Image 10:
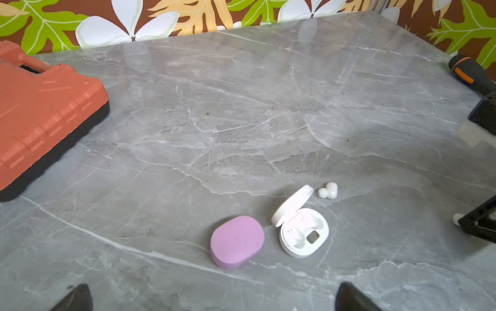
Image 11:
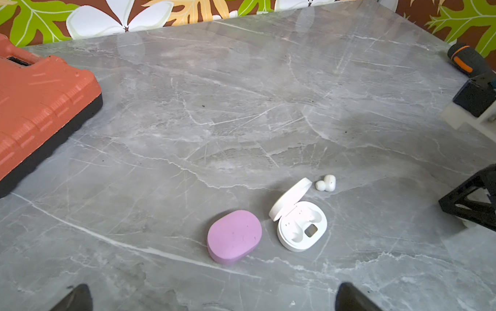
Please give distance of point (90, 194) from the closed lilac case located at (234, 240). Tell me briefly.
Around 18.0 centimeters, point to point.
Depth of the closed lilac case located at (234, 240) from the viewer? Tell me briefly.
It's roughly 24.4 centimeters from the lens.
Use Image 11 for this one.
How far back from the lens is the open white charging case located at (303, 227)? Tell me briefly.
27.6 centimeters.
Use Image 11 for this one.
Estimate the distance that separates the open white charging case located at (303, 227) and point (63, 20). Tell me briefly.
It comes to 57.3 centimeters.
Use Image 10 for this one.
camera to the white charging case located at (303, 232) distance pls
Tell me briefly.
About 28.1 centimeters from the camera.
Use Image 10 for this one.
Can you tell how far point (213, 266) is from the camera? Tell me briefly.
Around 25.5 centimeters.
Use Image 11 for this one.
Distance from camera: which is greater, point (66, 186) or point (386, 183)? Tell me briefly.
Point (386, 183) lies farther out.
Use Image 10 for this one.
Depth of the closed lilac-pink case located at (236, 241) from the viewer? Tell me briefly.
Close to 25.1 centimeters.
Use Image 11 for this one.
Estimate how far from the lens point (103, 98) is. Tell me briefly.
Estimated at 36.6 centimeters.
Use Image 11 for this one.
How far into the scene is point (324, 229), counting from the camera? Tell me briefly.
27.8 centimeters or so.
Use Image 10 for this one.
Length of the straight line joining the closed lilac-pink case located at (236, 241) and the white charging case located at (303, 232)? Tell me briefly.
Roughly 7.8 centimeters.
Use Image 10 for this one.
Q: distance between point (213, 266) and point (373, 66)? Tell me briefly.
It comes to 52.2 centimeters.
